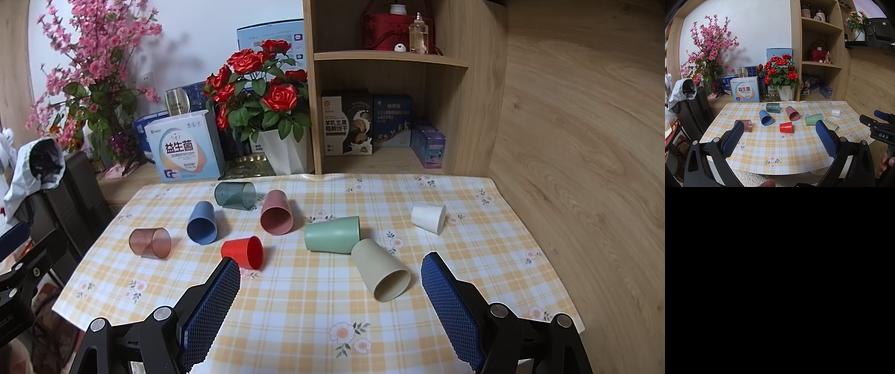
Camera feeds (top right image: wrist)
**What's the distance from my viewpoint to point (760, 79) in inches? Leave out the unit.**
35.8

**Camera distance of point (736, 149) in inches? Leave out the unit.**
13.7

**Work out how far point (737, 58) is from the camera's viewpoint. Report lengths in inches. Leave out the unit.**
37.0

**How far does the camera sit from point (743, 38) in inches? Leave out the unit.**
32.9

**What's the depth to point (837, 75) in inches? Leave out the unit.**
28.5

